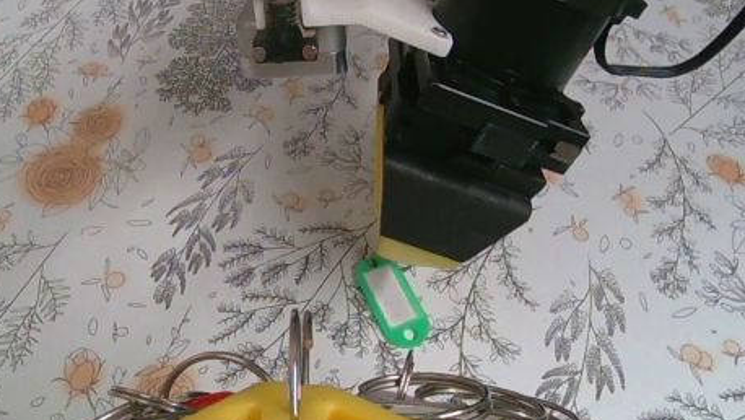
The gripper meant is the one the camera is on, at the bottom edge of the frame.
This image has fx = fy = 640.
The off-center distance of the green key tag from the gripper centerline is 4.7cm to the right.
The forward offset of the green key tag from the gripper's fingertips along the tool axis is 18.2cm.
